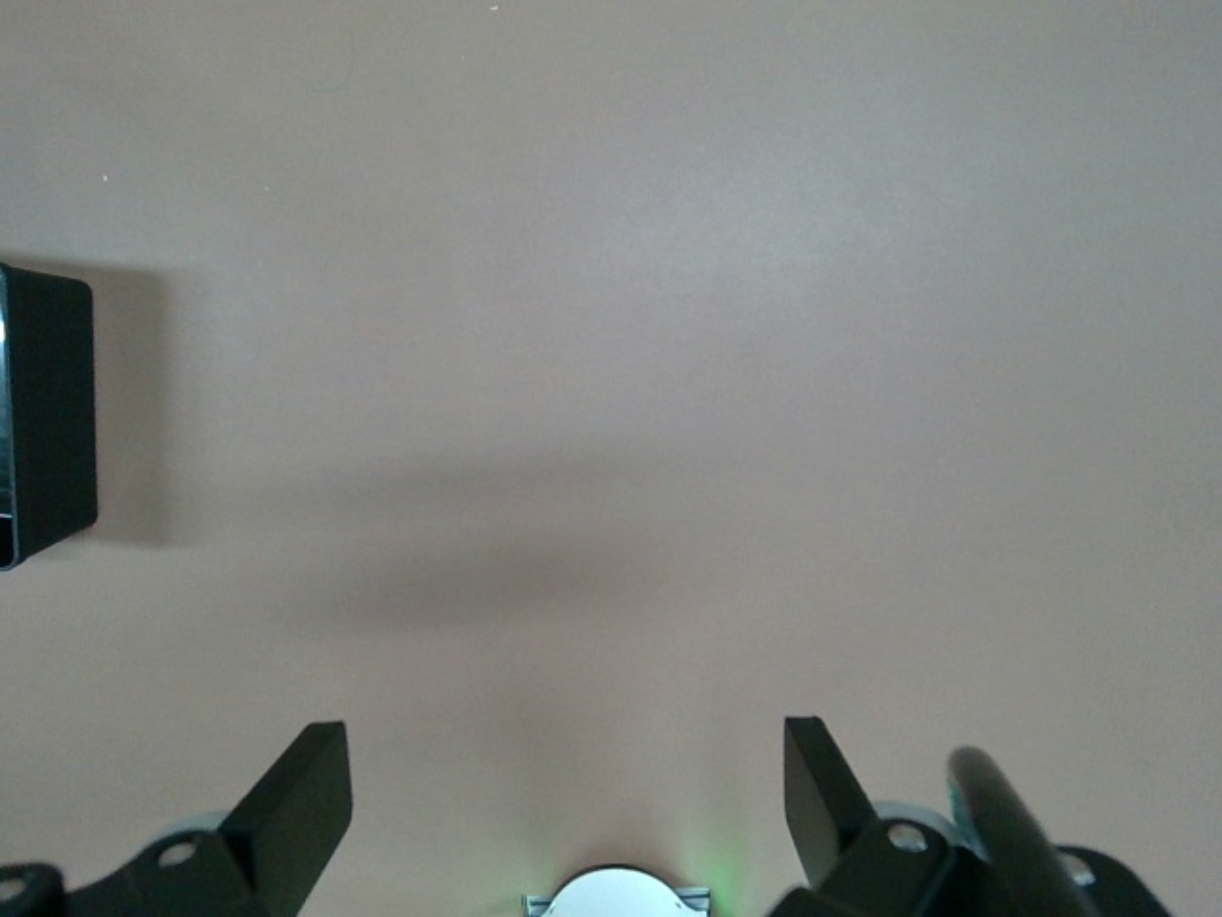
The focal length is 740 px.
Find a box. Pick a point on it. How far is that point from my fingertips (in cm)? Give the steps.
Where the fingertips would meet: pixel (567, 730), depth ≈ 16.4 cm
Box: pixel (42, 411), depth ≈ 58.8 cm
Forward = object depth - fingertip depth = 58.8 - 16.4 = 42.4 cm
Right of the fingertips ≈ -45.0 cm
Down from the fingertips ≈ -10.0 cm
Straight-line distance = sqrt(forward^2 + right^2 + down^2) = sqrt(42.4^2 + (-45.0)^2 + (-10.0)^2) = 62.6 cm
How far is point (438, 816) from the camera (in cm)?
72.8
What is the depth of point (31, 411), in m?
0.57
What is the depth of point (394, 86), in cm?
60.8
